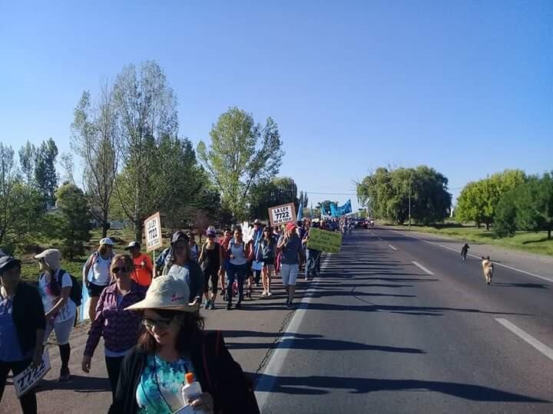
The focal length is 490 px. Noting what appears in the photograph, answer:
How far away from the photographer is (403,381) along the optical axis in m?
5.63

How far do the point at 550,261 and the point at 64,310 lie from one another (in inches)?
972

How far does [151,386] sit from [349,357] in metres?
4.45

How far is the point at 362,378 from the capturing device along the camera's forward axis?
5719 mm

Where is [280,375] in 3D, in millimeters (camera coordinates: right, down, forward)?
(51, 2028, 5859)

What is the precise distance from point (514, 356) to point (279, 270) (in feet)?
35.6

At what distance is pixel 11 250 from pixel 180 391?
68.6 feet

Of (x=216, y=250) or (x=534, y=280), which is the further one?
(x=534, y=280)

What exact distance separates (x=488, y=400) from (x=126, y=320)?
12.2ft

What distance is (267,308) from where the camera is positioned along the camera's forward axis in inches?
416

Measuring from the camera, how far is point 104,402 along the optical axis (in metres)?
5.16

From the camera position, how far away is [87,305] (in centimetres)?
787

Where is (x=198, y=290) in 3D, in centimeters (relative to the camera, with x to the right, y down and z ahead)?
(-103, 111, 643)

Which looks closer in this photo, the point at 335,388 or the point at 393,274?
the point at 335,388

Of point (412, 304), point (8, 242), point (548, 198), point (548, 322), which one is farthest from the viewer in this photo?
point (548, 198)

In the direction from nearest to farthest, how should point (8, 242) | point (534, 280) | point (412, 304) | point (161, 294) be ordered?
point (161, 294) < point (412, 304) < point (534, 280) < point (8, 242)

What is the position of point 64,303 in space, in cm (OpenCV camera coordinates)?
(-249, 113, 571)

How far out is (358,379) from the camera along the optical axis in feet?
18.6

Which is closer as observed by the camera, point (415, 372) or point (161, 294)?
point (161, 294)

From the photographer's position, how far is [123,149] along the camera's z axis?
3077 centimetres

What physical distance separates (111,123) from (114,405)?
97.2ft

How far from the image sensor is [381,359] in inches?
256

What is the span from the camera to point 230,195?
47.1 m
